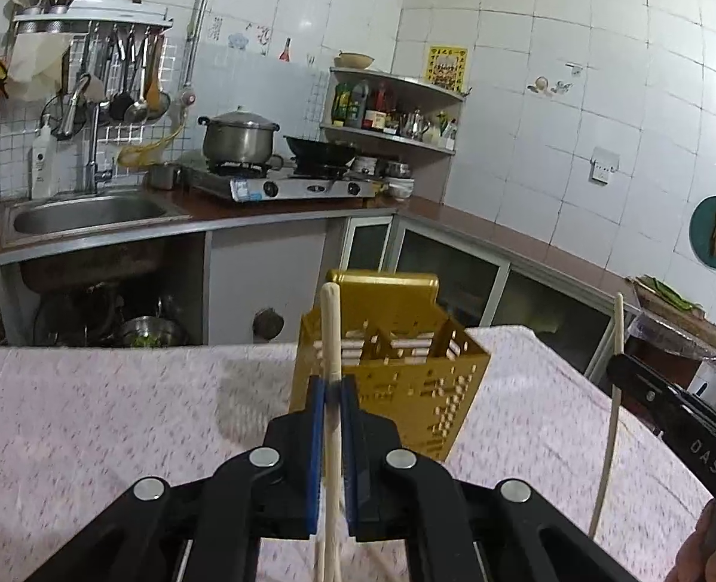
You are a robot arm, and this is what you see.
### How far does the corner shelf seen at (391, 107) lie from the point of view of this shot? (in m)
1.854m

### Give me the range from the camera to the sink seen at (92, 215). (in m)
0.843m

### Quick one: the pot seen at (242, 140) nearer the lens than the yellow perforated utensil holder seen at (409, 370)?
No

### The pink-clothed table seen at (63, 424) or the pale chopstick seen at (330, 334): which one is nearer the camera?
The pale chopstick

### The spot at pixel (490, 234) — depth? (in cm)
152.6cm

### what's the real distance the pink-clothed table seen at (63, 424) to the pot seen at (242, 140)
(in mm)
1042mm

